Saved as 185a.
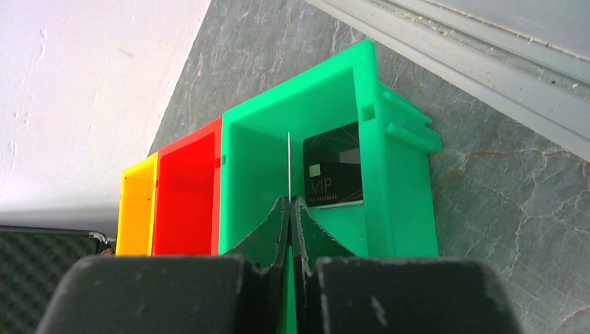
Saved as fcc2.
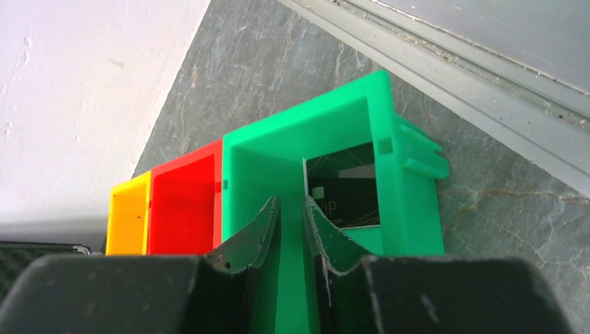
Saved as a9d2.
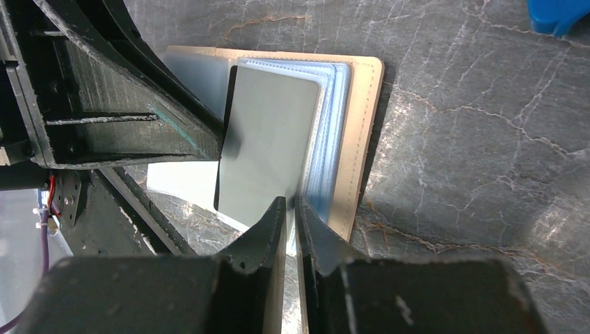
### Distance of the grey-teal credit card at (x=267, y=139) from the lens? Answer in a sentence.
Looking through the camera, the grey-teal credit card at (x=267, y=139) is about 158 millimeters away.

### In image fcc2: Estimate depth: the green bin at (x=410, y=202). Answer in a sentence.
In camera coordinates, the green bin at (x=410, y=202) has a depth of 129 millimeters.

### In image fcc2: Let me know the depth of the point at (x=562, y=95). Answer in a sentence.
The depth of the point at (x=562, y=95) is 149 millimeters.

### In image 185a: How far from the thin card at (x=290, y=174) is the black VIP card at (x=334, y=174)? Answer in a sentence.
The direct distance between the black VIP card at (x=334, y=174) and the thin card at (x=290, y=174) works out to 33 millimeters.

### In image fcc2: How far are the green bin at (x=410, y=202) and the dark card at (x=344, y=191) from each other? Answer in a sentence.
The straight-line distance between the green bin at (x=410, y=202) and the dark card at (x=344, y=191) is 78 millimeters.

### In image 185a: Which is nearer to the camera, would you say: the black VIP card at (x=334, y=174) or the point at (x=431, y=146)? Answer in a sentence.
The black VIP card at (x=334, y=174) and the point at (x=431, y=146) differ in depth, and the closer of them is the point at (x=431, y=146).

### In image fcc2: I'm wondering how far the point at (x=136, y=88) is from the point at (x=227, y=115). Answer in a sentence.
A string stretched from the point at (x=227, y=115) to the point at (x=136, y=88) would measure 199 millimeters.

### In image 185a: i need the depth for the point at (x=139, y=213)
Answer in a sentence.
The point at (x=139, y=213) appears at a camera distance of 375 millimeters.

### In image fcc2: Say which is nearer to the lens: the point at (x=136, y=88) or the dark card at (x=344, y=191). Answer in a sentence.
Depth-wise, of the point at (x=136, y=88) and the dark card at (x=344, y=191), the nearer is the dark card at (x=344, y=191).

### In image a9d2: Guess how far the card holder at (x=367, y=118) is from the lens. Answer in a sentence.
The range from the camera to the card holder at (x=367, y=118) is 133 millimeters.

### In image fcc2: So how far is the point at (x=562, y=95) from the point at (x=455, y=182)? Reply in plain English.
Straight-line distance, the point at (x=562, y=95) to the point at (x=455, y=182): 66 millimeters.

